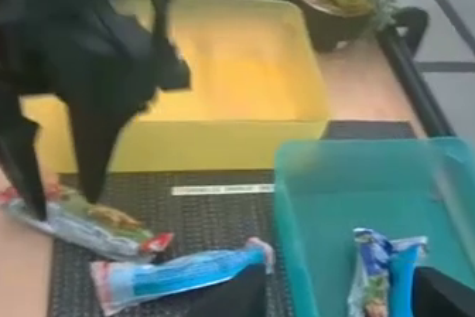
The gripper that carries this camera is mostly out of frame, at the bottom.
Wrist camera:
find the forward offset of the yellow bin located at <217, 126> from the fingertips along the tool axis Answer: Approximately 29.5 cm.
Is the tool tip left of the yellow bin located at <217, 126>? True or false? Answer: False.
